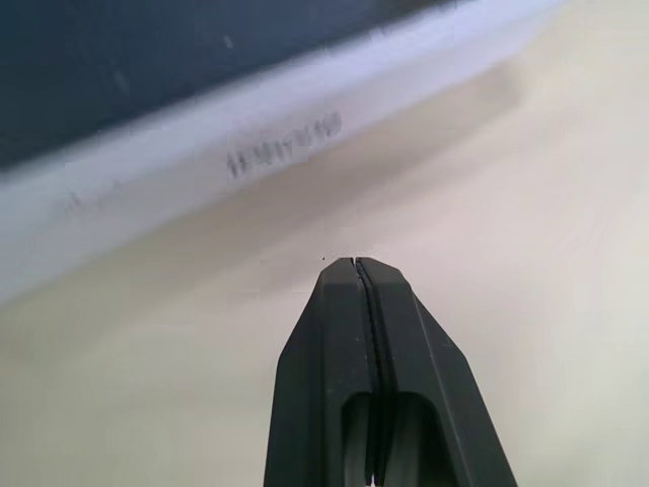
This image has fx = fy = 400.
(1) Camera-to-point at column 435, row 391 range in cm?
Solution: about 5.9cm
(2) How far is the point at column 366, row 164 from where the picture was taken in cm?
Solution: about 13.8cm
(3) does the point at column 395, row 182 exceed 10cm in distance from the camera
(yes/no)
Solution: yes
(4) Pick the nearer of the point at column 474, row 101 and the point at column 288, row 347.
Solution: the point at column 288, row 347
(5) Where along the depth axis is the point at column 319, row 159, counting from the camera in cm?
Solution: about 12.9cm
(6) For this image, is the point at column 327, row 298 less than 10cm away from the camera? (yes/no)
Solution: yes
